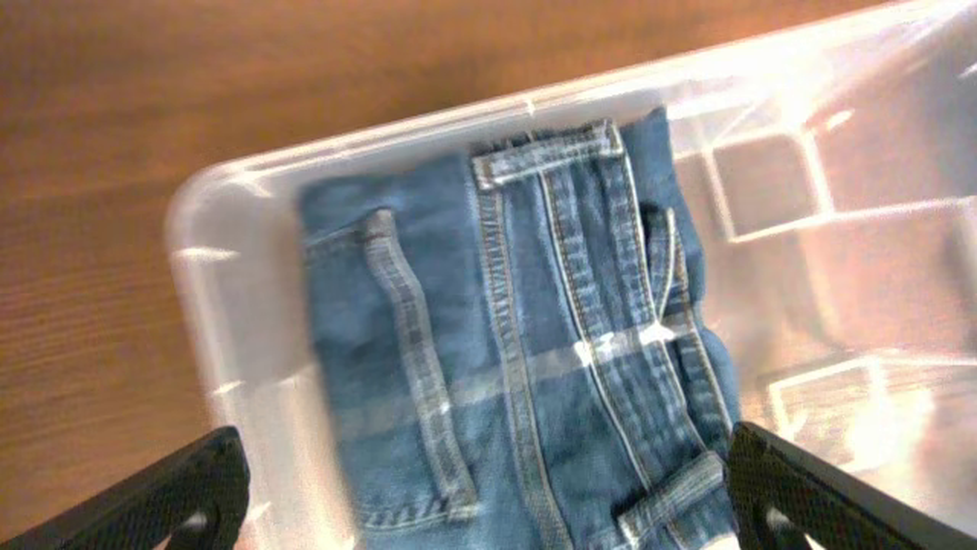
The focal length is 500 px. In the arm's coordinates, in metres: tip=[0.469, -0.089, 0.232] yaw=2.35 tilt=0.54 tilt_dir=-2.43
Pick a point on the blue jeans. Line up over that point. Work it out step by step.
Blue jeans: pixel (530, 387)
Going straight down, the gripper lands at: (476, 373)
Offset right in the image ≈ 0.025 m
Offset up in the image ≈ -0.007 m
Image right, in the arm's axes = (cos(yaw), sin(yaw)) = (cos(2.35), sin(2.35)) = (-0.703, 0.711)
Image up, in the arm's axes = (-sin(yaw), cos(yaw)) = (-0.711, -0.703)
Move = offset right × image right + offset up × image up = 0.025 × (-0.703, 0.711) + (-0.007) × (-0.711, -0.703) = (-0.013, 0.023) m
Goal = tip + move = (0.469, -0.089) + (-0.013, 0.023) = (0.456, -0.066) m
Distance to move = √((-0.013)² + 0.023²) = 0.026 m
Already lined up (within 0.02 m)? 0.026 ≥ 0.02, so no
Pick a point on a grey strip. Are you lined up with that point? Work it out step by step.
Grey strip: pixel (385, 254)
Going straight down, the gripper lands at: (476, 373)
Offset right in the image ≈ -0.041 m
Offset up in the image ≈ 0.053 m
Image right, in the arm's axes = (cos(yaw), sin(yaw)) = (cos(2.35), sin(2.35)) = (-0.703, 0.711)
Image up, in the arm's axes = (-sin(yaw), cos(yaw)) = (-0.711, -0.703)
Move = offset right × image right + offset up × image up = -0.041 × (-0.703, 0.711) + 0.053 × (-0.711, -0.703) = (-0.009, -0.066) m
Goal = tip + move = (0.469, -0.089) + (-0.009, -0.066) = (0.460, -0.155) m
Distance to move = √((-0.009)² + (-0.066)²) = 0.067 m
Lined up (within 0.02 m)? 0.067 ≥ 0.02, so no
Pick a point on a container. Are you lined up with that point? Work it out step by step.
Container: pixel (822, 291)
Going straight down, the gripper lands at: (476, 373)
Offset right in the image ≈ 0.249 m
Offset up in the image ≈ 0.047 m
Image right, in the arm's axes = (cos(yaw), sin(yaw)) = (cos(2.35), sin(2.35)) = (-0.703, 0.711)
Image up, in the arm's axes = (-sin(yaw), cos(yaw)) = (-0.711, -0.703)
Move = offset right × image right + offset up × image up = 0.249 × (-0.703, 0.711) + 0.047 × (-0.711, -0.703) = (-0.208, 0.144) m
Goal = tip + move = (0.469, -0.089) + (-0.208, 0.144) = (0.261, 0.055) m
Distance to move = √((-0.208)² + 0.144²) = 0.253 m
Lined up (within 0.02 m)? 0.253 ≥ 0.02, so no
